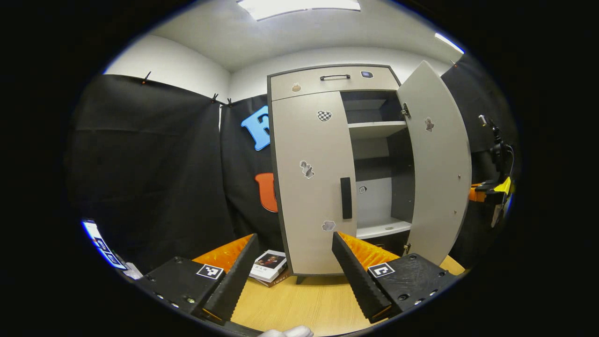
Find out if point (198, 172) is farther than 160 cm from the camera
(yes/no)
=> No
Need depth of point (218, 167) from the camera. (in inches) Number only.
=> 37.6
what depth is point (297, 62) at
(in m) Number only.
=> 1.227
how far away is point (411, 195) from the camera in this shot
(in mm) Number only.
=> 446
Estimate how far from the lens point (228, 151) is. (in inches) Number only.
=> 39.8
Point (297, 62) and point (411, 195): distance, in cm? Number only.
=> 170.8
